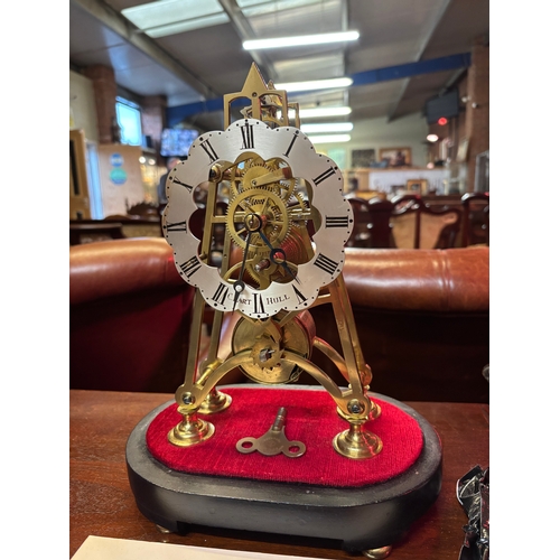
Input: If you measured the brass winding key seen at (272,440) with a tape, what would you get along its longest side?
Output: 5 cm
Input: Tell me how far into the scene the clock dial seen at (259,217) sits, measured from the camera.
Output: 40 cm
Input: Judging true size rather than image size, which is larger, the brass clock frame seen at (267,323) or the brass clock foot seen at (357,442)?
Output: The brass clock frame
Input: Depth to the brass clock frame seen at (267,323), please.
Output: 43 cm
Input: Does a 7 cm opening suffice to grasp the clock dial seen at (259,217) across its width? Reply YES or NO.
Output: NO
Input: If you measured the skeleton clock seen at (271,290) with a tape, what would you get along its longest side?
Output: 31 cm
